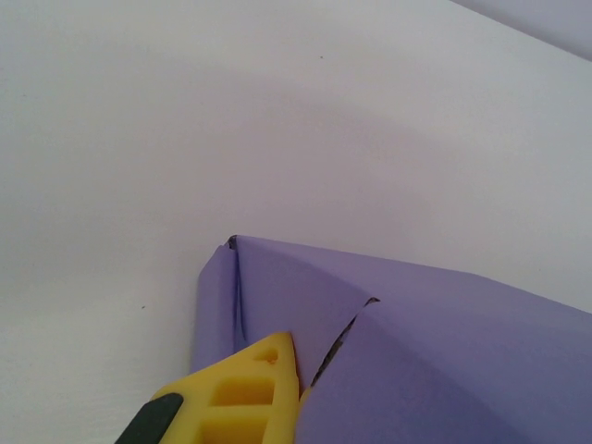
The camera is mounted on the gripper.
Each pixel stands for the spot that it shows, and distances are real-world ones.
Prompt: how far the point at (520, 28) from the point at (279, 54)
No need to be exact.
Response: About 30 centimetres

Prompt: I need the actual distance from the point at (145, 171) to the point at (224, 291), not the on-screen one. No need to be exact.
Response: About 7 centimetres

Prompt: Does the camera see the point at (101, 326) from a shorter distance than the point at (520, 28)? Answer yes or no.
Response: Yes

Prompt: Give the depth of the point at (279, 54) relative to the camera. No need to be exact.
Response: About 23 centimetres

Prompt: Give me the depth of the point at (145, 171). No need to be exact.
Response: About 18 centimetres

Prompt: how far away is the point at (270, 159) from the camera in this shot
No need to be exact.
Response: About 21 centimetres

